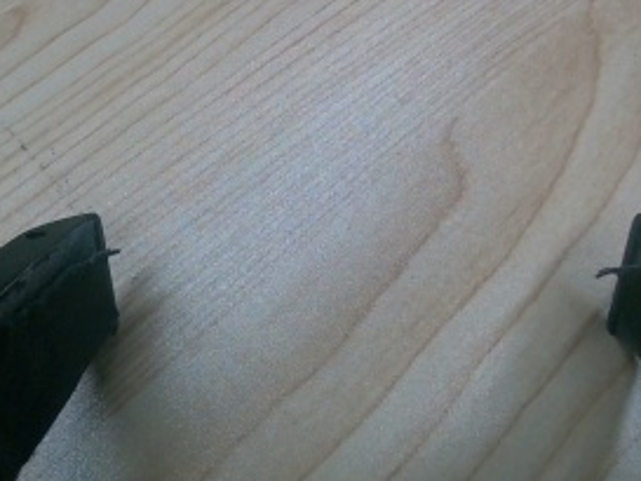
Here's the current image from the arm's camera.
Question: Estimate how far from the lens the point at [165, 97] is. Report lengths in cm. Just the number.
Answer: 11.5

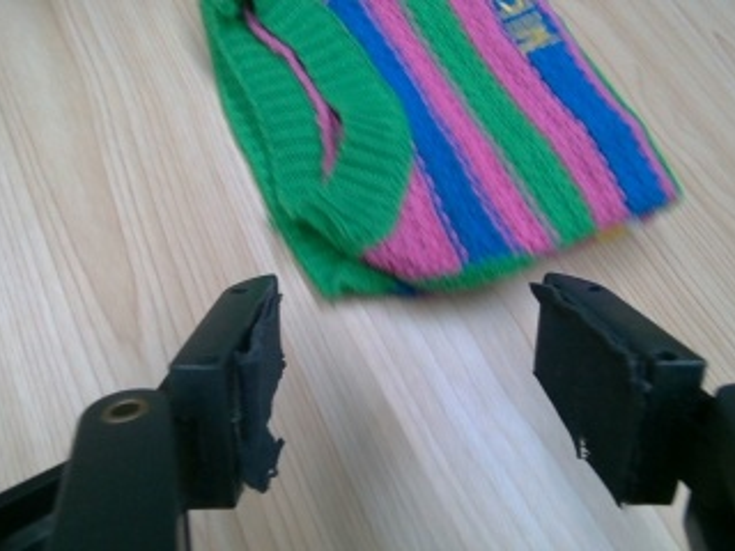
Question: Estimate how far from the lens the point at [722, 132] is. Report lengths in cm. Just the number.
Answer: 22.0

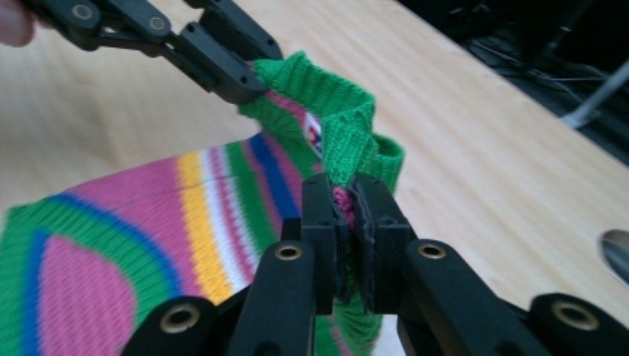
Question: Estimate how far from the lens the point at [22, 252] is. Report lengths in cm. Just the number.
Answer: 16.8

